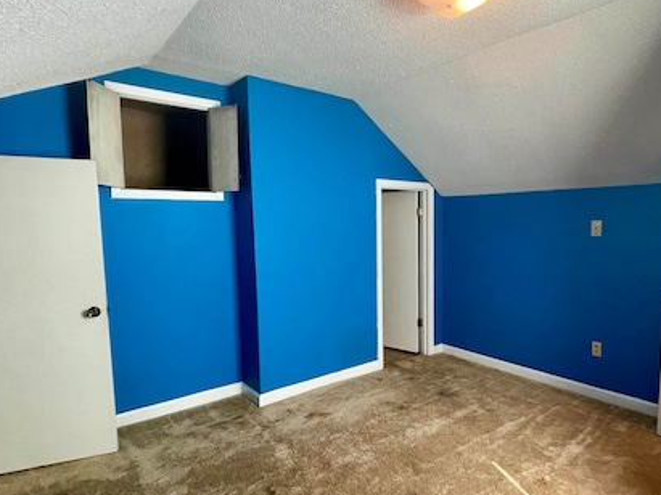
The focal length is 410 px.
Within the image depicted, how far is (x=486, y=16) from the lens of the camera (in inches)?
81.4

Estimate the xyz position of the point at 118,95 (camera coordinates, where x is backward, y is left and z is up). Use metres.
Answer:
(-3.00, 1.33, 0.99)

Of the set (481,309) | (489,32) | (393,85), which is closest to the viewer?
(489,32)

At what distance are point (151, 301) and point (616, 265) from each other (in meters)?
3.43

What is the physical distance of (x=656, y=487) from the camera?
1786mm

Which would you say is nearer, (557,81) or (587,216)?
(557,81)

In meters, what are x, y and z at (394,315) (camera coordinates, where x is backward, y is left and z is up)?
(-4.51, -0.77, -0.78)

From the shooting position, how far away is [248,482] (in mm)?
2272

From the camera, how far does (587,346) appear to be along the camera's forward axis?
291 centimetres

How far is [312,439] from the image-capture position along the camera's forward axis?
264cm

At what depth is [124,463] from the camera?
258 centimetres

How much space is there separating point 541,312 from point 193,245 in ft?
9.53

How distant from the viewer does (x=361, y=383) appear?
3.54 m

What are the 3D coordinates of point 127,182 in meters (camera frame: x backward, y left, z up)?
(-3.57, 1.53, 0.50)

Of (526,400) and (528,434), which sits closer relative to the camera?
(528,434)

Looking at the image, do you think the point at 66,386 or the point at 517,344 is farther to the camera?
the point at 517,344

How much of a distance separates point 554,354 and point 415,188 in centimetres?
205

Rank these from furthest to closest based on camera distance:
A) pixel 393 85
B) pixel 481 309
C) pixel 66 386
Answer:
pixel 481 309, pixel 393 85, pixel 66 386

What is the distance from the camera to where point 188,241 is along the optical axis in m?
3.27

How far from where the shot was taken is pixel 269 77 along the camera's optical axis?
3.17 m

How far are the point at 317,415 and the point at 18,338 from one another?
5.93 feet

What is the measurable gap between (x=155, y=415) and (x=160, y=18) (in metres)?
2.55

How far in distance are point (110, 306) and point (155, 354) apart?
45 centimetres
